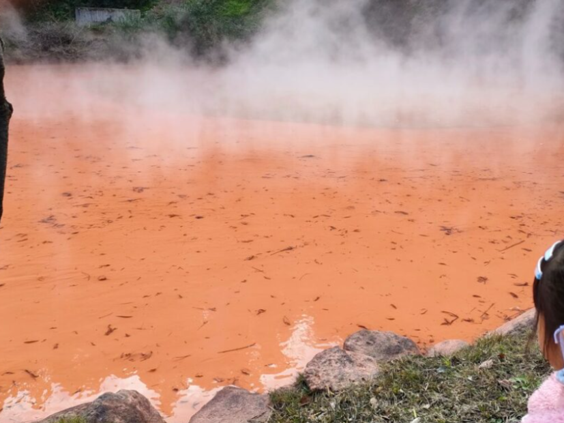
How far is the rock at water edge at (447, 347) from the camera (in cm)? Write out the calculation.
Endpoints: (426, 355), (467, 342)
True size ≈ 25.0 cm
Size in the image = √((467 - 426)² + (355 - 342)²) = 43 px
Focal length ≈ 550 px
Distance from the camera = focal length · true size / size in the image = 550 · 25.0 / 43 = 319.8 cm
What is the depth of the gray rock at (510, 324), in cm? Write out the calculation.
Endpoints: (488, 335), (534, 309)
True size ≈ 32.6 cm
Size in the image = √((534 - 488)² + (335 - 309)²) = 53 px
Distance from the camera = focal length · true size / size in the image = 550 · 32.6 / 53 = 338.3 cm
